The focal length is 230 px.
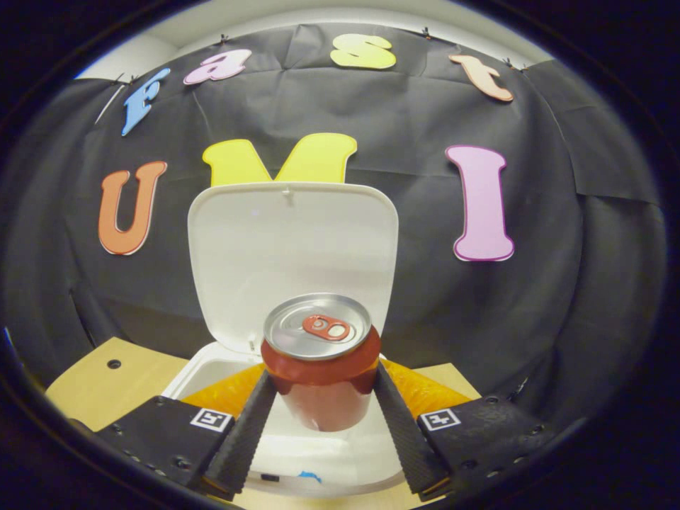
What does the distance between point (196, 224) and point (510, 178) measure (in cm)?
61.6

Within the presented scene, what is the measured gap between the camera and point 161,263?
1.416 feet

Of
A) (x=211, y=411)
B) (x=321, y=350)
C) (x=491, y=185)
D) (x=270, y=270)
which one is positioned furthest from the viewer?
(x=491, y=185)

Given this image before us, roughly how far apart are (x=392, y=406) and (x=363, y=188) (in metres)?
0.174

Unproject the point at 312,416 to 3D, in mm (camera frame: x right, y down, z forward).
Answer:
(-16, 116, 108)

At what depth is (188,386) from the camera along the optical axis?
0.141 m

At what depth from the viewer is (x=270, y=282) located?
0.195 metres

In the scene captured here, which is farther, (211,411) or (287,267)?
(287,267)

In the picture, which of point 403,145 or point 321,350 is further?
point 403,145

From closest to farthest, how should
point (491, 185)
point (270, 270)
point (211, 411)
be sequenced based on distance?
point (211, 411) < point (270, 270) < point (491, 185)

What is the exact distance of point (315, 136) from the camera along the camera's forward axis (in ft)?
1.372

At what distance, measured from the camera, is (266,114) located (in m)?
0.412

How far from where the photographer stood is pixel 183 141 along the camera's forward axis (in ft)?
1.323

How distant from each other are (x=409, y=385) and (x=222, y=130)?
2.000 ft

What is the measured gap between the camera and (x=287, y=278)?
0.195m

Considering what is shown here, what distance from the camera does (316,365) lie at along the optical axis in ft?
0.308

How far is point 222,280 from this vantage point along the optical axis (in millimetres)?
189

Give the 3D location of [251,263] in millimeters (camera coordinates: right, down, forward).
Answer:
(-77, 8, 188)

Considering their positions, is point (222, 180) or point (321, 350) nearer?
point (321, 350)

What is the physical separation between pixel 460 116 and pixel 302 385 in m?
0.660

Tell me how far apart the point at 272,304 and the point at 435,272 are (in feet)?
1.175

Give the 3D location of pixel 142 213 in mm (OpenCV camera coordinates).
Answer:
(-511, -131, 411)

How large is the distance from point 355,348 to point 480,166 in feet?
1.703
